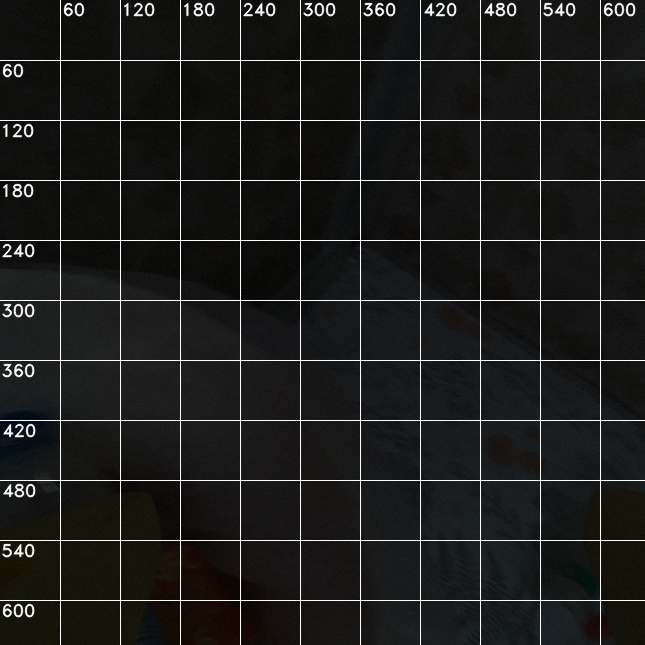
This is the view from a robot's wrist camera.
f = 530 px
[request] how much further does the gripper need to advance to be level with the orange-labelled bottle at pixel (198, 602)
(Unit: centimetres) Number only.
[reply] 14.1
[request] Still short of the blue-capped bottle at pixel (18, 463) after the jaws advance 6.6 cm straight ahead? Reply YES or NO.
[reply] YES
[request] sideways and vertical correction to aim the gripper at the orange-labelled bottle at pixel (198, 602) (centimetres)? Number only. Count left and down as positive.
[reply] (+10.3, +22.0)
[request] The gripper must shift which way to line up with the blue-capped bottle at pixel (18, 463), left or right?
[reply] left
